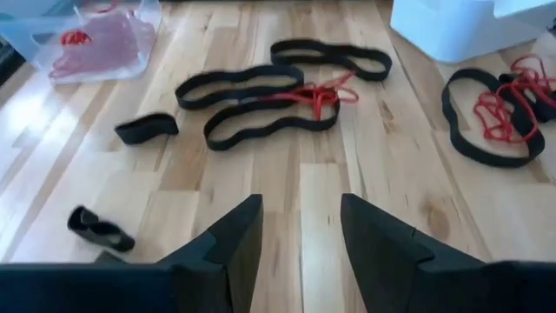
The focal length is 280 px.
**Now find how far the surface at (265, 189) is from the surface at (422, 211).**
~132 mm

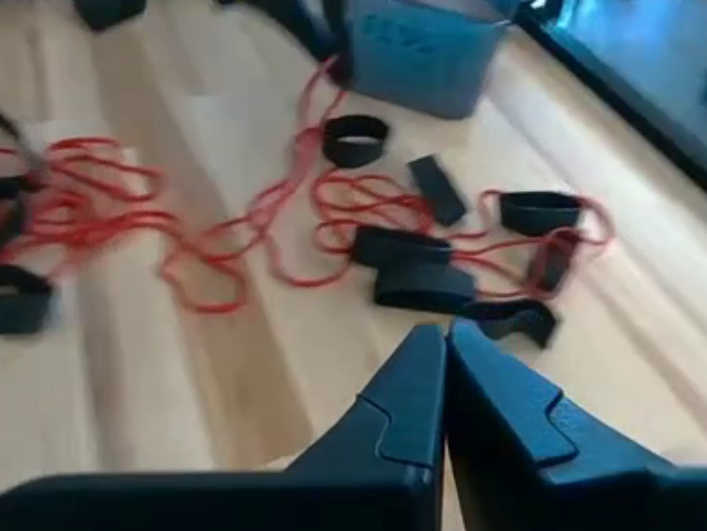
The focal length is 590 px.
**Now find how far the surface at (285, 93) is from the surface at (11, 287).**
~229 mm

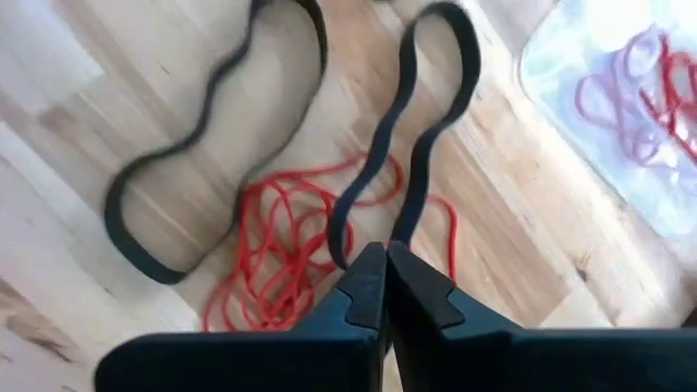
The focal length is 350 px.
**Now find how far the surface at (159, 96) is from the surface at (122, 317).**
~103 mm

